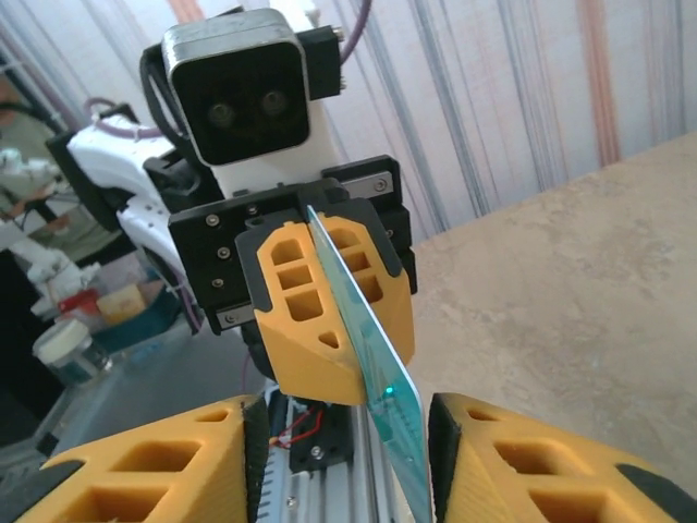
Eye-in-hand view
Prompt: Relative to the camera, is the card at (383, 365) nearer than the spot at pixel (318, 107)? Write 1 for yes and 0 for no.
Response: 1

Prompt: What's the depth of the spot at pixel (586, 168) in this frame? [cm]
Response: 72.3 cm

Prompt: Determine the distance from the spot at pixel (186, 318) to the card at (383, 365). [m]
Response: 0.757 m

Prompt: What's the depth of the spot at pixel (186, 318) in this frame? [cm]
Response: 77.9 cm

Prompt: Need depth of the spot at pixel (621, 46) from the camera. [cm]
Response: 63.2 cm

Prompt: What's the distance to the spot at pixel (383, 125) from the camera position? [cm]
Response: 67.9 cm

